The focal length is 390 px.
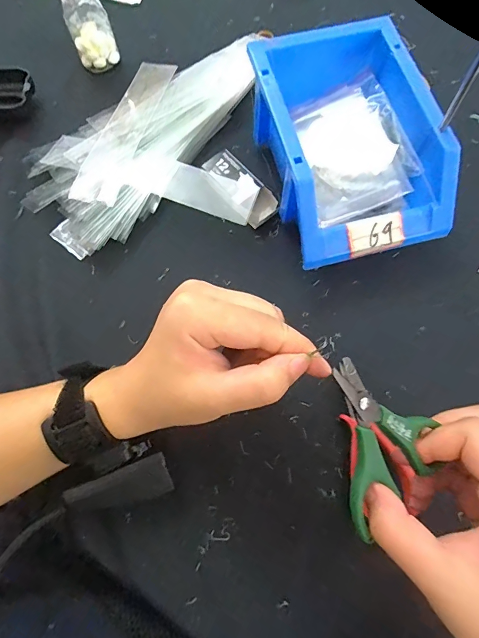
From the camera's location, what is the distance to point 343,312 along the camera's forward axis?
32.7 centimetres

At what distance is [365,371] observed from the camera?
0.311 m

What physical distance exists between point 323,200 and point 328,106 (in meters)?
0.086

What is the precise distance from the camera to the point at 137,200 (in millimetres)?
339

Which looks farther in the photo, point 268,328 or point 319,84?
point 319,84

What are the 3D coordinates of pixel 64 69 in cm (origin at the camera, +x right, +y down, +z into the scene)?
(-18.3, -26.1, 40.6)

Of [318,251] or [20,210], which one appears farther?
[20,210]

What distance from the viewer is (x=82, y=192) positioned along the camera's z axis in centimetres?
33.3

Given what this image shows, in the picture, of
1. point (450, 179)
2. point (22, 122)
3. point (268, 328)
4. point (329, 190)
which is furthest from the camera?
point (22, 122)

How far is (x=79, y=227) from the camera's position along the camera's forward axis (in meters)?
0.329

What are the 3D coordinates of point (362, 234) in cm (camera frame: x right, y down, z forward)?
(9.7, -6.6, 30.4)

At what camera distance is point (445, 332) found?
0.321 m

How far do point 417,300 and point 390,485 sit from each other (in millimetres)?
176

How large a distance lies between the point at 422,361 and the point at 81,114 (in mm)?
394

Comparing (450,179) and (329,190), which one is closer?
(450,179)

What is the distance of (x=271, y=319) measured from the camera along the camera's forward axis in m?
0.206

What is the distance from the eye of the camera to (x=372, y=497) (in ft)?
0.665

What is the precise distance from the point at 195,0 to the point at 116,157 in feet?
0.808

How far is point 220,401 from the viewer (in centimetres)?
20.5

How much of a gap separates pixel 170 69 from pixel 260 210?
0.640ft

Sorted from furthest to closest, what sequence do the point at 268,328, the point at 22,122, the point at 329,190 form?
1. the point at 22,122
2. the point at 329,190
3. the point at 268,328

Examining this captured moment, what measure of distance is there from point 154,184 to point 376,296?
21.8 cm

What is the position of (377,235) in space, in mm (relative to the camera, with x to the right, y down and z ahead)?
(109, -66, 306)
